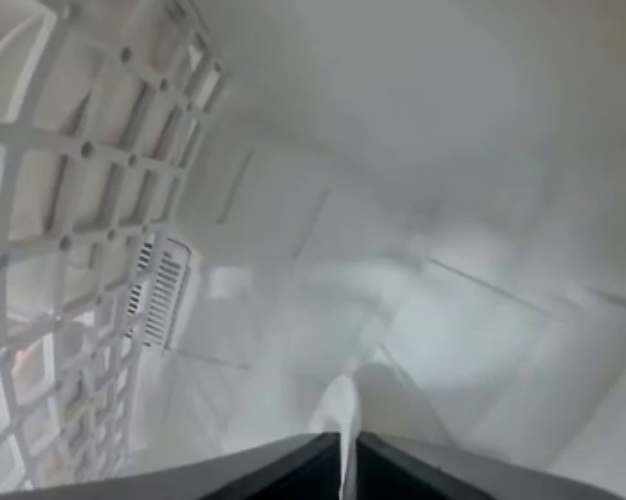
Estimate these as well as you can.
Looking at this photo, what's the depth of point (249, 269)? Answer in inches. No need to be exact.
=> 8 in.
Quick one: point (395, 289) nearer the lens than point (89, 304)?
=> No
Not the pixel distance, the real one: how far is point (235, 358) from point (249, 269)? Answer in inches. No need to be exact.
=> My estimate is 3 in.
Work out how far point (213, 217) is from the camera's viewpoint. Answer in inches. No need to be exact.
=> Somewhere near 8 in.
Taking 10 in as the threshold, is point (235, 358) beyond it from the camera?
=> No
